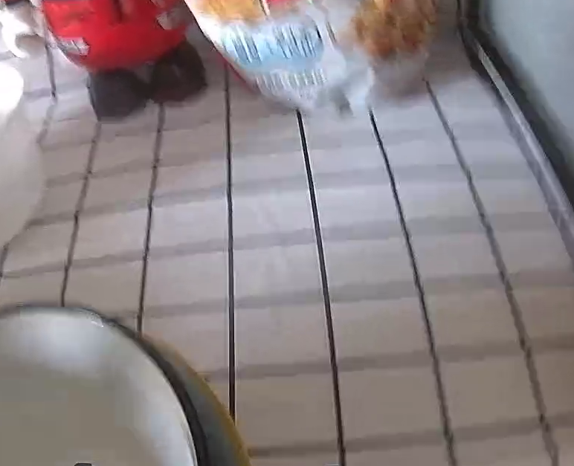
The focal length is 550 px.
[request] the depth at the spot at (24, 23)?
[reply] Relative to the camera, the spot at (24, 23) sits at a depth of 320 mm.
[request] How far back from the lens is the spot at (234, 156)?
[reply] The camera's distance to the spot at (234, 156) comes out to 353 mm.
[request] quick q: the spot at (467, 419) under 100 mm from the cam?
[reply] no
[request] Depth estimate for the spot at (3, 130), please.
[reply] The z-distance from the camera to the spot at (3, 130) is 270 mm.
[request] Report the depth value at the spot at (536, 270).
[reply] The camera's distance to the spot at (536, 270) comes out to 278 mm.
